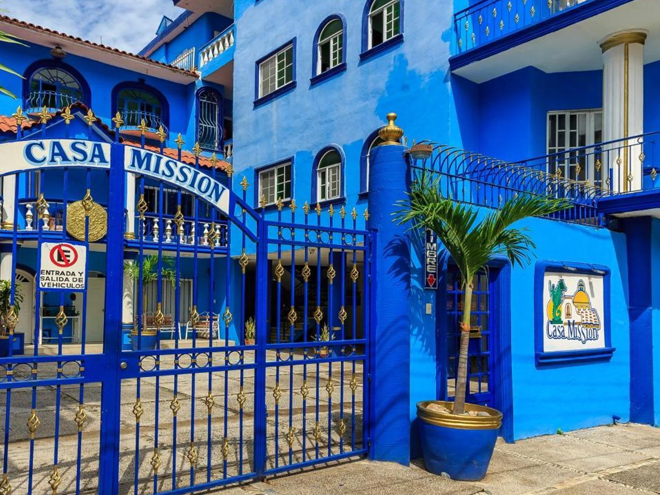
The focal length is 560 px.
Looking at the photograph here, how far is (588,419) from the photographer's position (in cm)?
844

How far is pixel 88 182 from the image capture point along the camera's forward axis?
14.0 feet

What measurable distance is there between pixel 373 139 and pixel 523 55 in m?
3.60

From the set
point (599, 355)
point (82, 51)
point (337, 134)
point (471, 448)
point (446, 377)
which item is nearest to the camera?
point (471, 448)

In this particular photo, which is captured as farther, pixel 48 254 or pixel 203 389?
pixel 203 389

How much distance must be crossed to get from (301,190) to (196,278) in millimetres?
9691

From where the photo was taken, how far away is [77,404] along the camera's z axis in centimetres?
845

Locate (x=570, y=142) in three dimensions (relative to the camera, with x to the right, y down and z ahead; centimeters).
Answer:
(468, -204, 1150)

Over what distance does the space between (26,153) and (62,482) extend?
2.94 meters

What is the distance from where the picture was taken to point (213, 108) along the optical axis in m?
21.0

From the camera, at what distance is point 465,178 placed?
698 centimetres

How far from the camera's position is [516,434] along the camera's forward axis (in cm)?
734

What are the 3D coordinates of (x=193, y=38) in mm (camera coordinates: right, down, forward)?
(-5370, -8131, 21943)

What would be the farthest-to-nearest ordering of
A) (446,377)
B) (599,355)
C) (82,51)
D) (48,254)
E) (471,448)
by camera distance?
(82,51)
(599,355)
(446,377)
(471,448)
(48,254)

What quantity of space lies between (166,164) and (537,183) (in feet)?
19.5

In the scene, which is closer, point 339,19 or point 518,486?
point 518,486

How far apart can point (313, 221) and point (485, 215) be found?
9.24m

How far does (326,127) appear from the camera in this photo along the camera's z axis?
47.1ft

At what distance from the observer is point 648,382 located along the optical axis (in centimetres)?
893

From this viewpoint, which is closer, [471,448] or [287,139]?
[471,448]

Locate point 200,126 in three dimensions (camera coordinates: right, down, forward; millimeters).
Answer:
(-4825, -4473, 20662)

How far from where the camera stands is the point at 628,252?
31.1 ft

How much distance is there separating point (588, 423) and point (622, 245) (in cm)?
293
